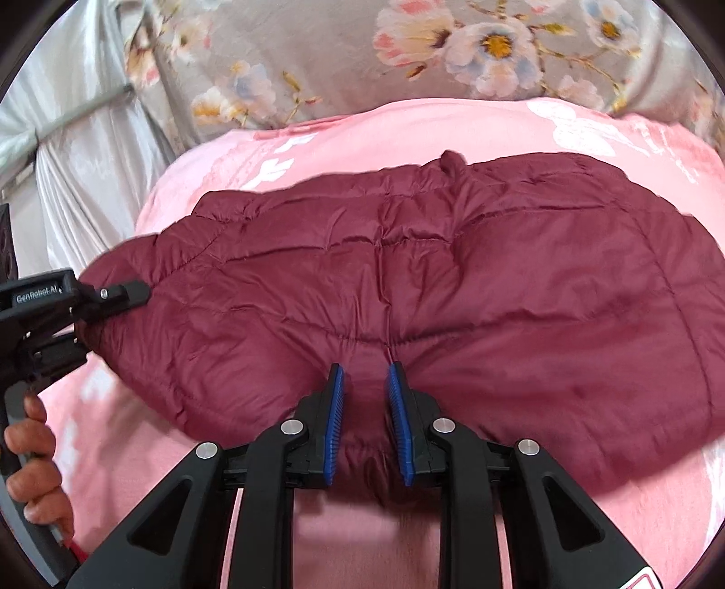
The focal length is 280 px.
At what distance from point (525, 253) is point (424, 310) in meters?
0.060

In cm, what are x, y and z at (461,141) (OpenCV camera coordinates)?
(14.1, -23.9, 34.5)

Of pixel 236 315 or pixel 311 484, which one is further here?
pixel 236 315

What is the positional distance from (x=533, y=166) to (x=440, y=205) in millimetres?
96

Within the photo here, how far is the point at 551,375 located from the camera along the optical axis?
0.087 metres

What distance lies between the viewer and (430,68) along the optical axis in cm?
42.4

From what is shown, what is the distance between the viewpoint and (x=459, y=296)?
118 millimetres

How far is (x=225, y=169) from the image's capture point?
1.692 ft

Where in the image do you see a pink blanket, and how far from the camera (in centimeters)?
(408, 131), 41.0 centimeters

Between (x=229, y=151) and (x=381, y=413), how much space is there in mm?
700

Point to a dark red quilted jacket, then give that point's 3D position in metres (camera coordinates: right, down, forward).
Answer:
[453,290], at (0.040, -0.006, 0.122)

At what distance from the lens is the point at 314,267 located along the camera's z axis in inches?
6.23

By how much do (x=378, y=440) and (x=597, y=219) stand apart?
174 mm

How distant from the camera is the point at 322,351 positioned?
0.130 m

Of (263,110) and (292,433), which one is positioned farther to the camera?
(263,110)

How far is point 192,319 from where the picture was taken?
0.146 metres

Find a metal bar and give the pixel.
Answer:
(77,113)

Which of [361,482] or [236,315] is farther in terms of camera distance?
[236,315]

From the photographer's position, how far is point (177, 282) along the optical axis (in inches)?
6.77

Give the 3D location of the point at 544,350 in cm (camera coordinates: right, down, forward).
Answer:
(7.1, 1.8, 9.4)
